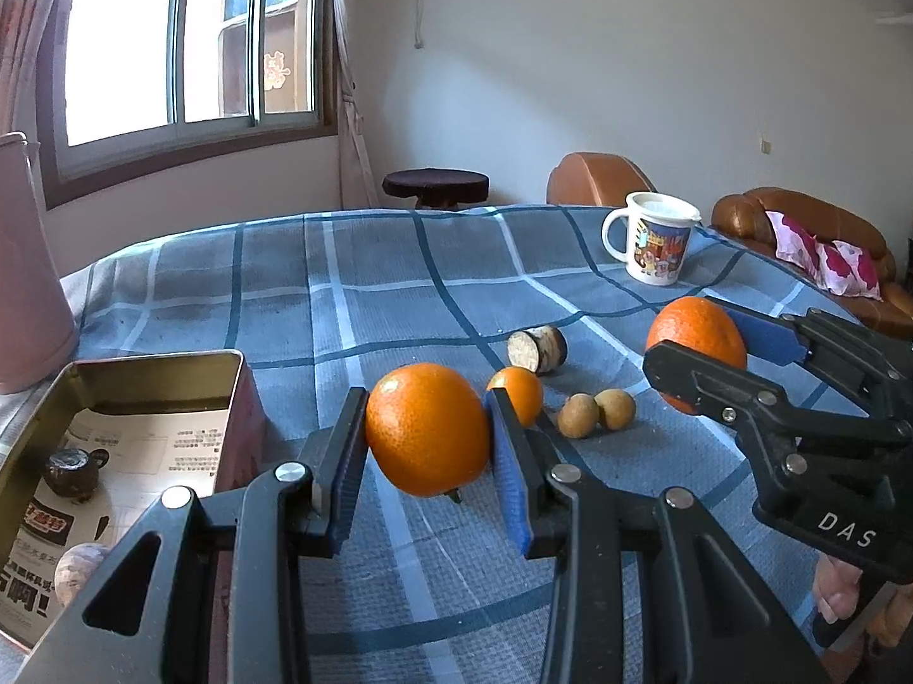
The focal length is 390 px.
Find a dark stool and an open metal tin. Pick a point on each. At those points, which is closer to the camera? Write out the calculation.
Dark stool: at (436, 185), depth ≈ 206.5 cm
Open metal tin: at (104, 368), depth ≈ 19.6 cm
Comparison: 19.6 < 206.5
Answer: open metal tin
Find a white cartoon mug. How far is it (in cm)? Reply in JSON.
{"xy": [654, 236], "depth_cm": 39.5}
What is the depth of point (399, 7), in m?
2.102
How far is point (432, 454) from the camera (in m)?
0.093
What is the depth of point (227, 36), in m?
1.319
